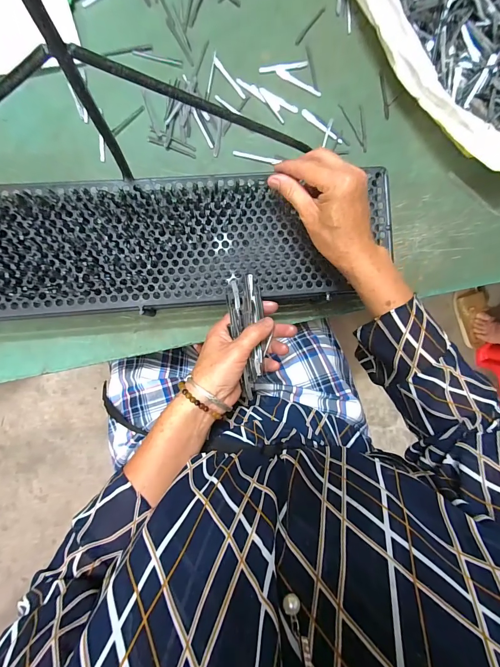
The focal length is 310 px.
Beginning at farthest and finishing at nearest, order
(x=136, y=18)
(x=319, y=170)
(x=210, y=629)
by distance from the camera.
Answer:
1. (x=136, y=18)
2. (x=319, y=170)
3. (x=210, y=629)

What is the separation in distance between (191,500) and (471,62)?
24.67 inches

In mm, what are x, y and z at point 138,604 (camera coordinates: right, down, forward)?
(-67, 162, 185)

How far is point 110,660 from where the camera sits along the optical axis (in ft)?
0.540

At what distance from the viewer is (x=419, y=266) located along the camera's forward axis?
1.473 feet

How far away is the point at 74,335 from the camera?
0.405 meters

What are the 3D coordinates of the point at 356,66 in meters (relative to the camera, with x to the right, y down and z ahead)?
(0.151, -0.380, 0.441)

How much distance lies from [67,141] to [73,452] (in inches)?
37.25

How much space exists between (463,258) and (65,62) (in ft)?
1.665

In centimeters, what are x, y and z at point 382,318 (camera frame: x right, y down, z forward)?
(13.3, -1.5, 31.0)

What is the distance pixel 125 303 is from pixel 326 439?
0.293 m

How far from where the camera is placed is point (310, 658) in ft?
0.537

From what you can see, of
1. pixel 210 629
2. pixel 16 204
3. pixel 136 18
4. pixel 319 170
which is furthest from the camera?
pixel 136 18

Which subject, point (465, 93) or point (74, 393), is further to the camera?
point (74, 393)

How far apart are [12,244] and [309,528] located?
395mm

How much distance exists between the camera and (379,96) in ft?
1.445

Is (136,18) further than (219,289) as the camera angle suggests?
Yes

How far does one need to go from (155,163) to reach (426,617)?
51.1cm

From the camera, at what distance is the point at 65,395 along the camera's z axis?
3.283 feet

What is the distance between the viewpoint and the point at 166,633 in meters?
0.176

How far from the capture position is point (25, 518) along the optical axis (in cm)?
100.6

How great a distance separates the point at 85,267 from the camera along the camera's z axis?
34.1cm

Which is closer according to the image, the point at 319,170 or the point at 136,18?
the point at 319,170
